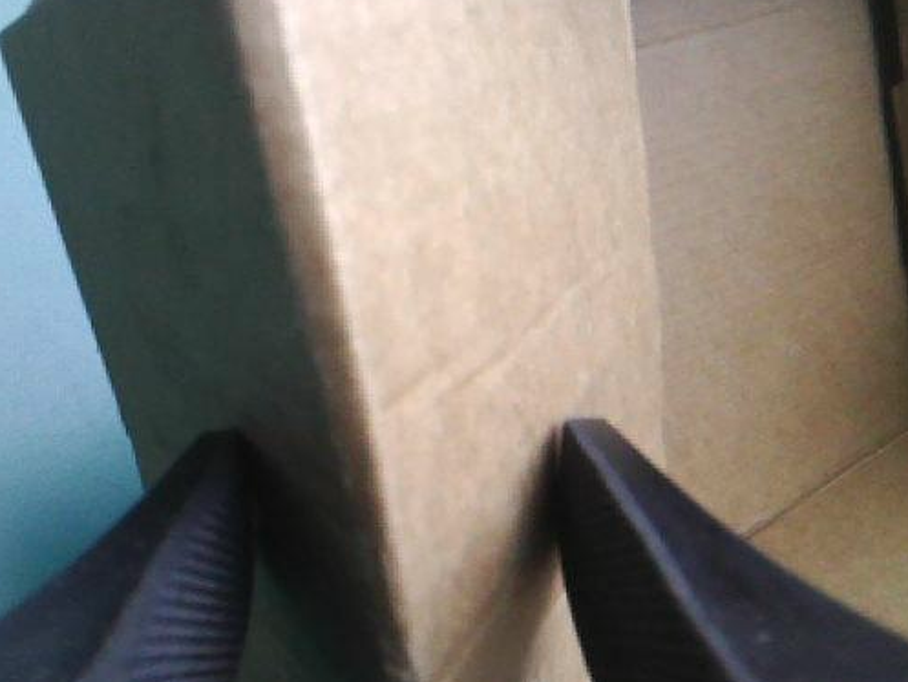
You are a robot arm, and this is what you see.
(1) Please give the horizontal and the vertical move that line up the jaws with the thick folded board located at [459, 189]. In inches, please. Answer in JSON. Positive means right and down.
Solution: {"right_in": 0.2, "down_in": -1.6}
